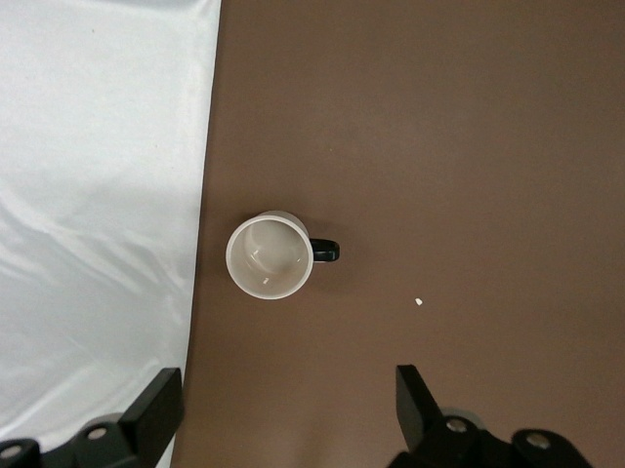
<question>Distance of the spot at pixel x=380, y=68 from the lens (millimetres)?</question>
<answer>456 millimetres.</answer>
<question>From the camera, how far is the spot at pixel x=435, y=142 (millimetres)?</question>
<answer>471 millimetres.</answer>
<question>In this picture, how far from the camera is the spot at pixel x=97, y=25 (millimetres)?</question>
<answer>447 millimetres.</answer>
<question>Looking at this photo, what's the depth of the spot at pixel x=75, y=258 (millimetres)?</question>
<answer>499 millimetres.</answer>
